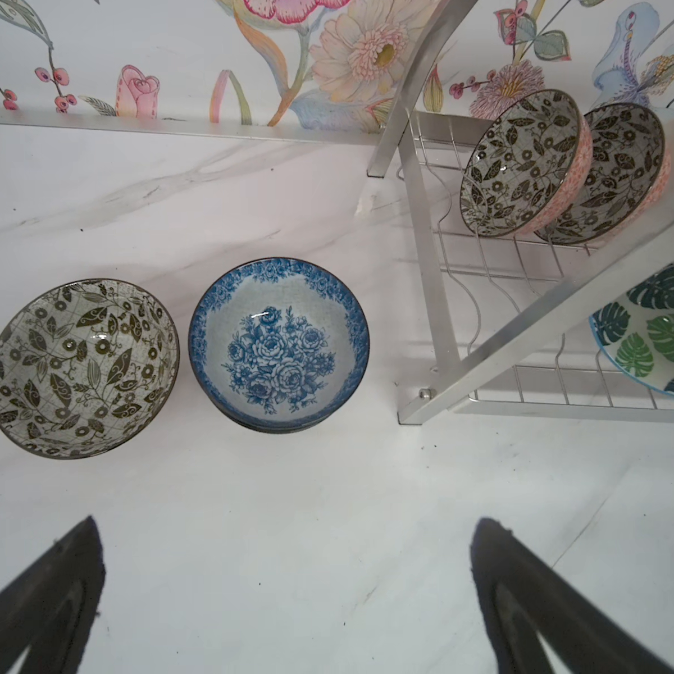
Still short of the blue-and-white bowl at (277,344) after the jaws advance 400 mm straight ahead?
No.
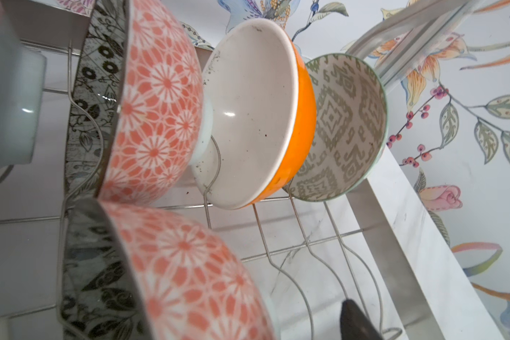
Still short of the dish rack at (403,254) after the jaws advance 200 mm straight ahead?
No.
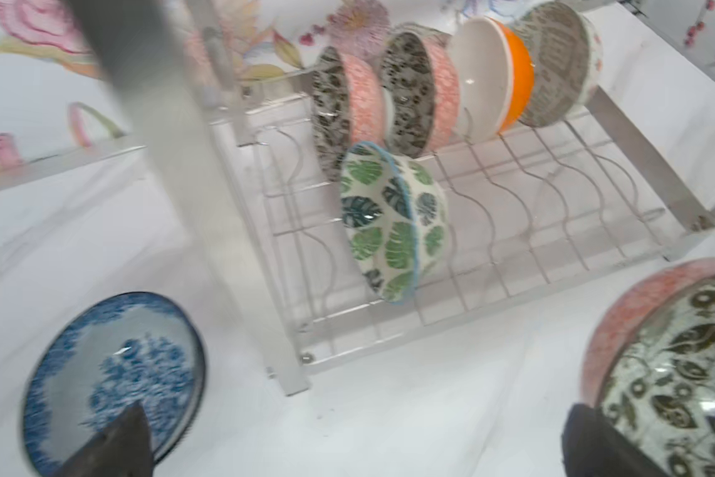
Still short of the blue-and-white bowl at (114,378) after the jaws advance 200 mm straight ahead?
No.
